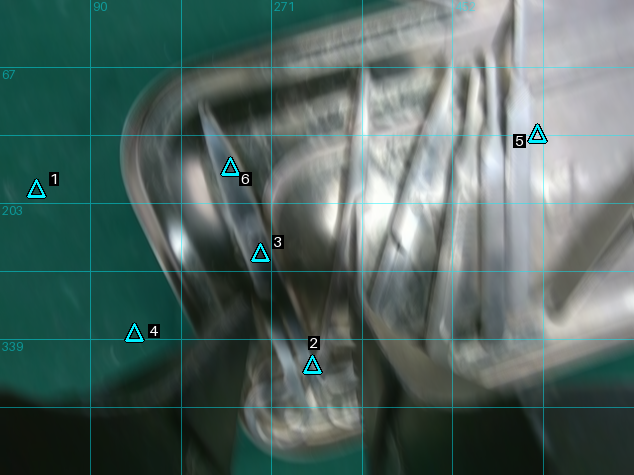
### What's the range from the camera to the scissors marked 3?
The depth is 0.142 meters.

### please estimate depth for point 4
Somewhere near 0.147 meters.

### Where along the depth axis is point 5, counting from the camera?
The camera is 0.145 meters from point 5.

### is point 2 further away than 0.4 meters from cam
no

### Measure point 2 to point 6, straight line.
About 0.087 meters apart.

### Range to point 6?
0.130 meters or so.

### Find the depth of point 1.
0.124 meters from the camera.

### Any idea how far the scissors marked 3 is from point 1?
Straight line: 0.075 meters.

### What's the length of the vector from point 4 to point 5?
They're about 0.172 meters apart.

